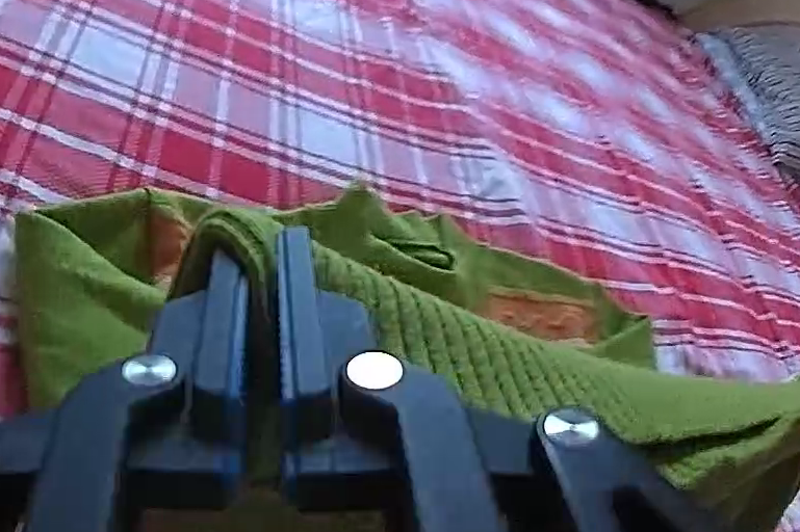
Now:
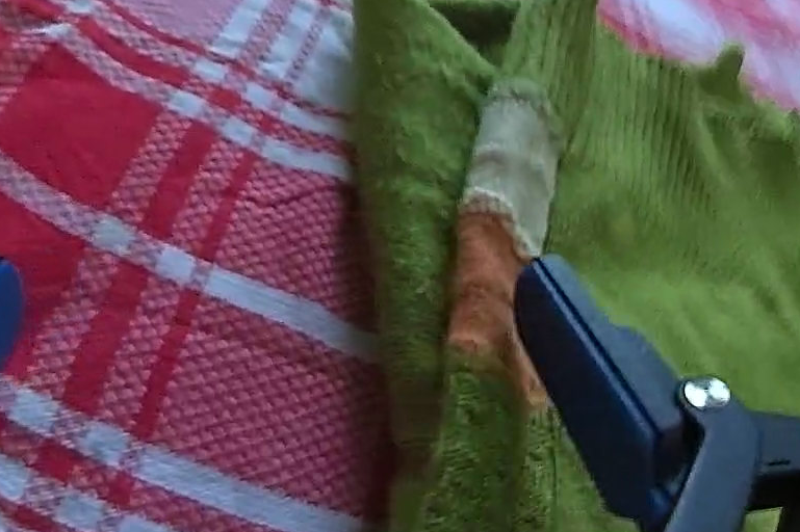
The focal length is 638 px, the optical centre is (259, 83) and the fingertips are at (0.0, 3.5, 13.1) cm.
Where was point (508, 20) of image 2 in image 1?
[129, 217]
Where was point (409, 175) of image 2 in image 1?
[46, 343]
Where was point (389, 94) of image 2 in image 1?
[32, 293]
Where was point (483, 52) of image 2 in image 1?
[102, 247]
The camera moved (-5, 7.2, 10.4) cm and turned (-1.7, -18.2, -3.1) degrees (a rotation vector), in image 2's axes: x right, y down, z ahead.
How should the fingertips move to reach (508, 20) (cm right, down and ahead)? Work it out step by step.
Same point in image 1: (129, 217)
Lens distortion: too large to triangulate
Depth ~ 19.4 cm
Right of the camera ~ 8.0 cm
Down from the camera ~ -2.0 cm
Offset = (right, down, depth) - fingertips = (8.0, -2.0, 19.4) - (0.0, 3.5, 13.1) = (8.0, -5.5, 6.3) cm
Is that point where the fingertips would close? no
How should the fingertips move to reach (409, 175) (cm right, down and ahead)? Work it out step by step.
Same point in image 1: (46, 343)
Lens distortion: too large to triangulate
Depth ~ 13.8 cm
Right of the camera = (x - centre x) * depth / focal length = (409 - 259) * 13.8 / 638 = 3.2 cm
Down from the camera = (y - centre y) * depth / focal length = (175 - 83) * 13.8 / 638 = 2.0 cm
Offset = (right, down, depth) - fingertips = (3.2, 2.0, 13.8) - (0.0, 3.5, 13.1) = (3.2, -1.5, 0.7) cm
Is that point where the fingertips would close? maybe
